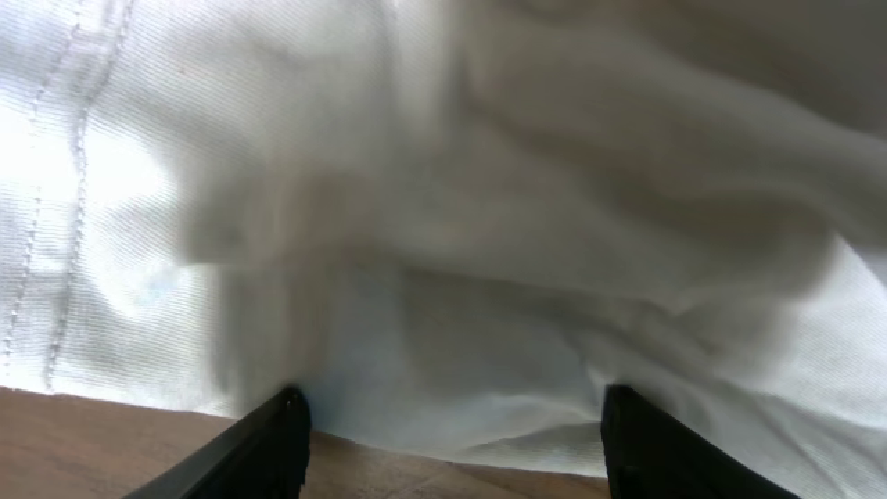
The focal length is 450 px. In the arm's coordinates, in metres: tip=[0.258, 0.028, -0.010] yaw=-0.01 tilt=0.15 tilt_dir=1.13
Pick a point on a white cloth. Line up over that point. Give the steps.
White cloth: at (453, 209)
Going straight down, the gripper lands at: (443, 407)
Gap right in the image ~ 0.002 m
Gap up in the image ~ 0.042 m
Image right, in the arm's axes = (cos(yaw), sin(yaw)) = (cos(-0.01), sin(-0.01)) = (1.000, -0.010)
Image up, in the arm's axes = (-sin(yaw), cos(yaw)) = (0.010, 1.000)
Move = gap right * image right + gap up * image up = 0.002 * (1.000, -0.010) + 0.042 * (0.010, 1.000) = (0.002, 0.042) m
Goal = tip + move = (0.258, 0.028) + (0.002, 0.042) = (0.260, 0.070) m
Distance to move = sqrt(0.002**2 + 0.042**2) = 0.042 m
Lined up before the move (within 0.02 m)? 0.042 >= 0.02, so no
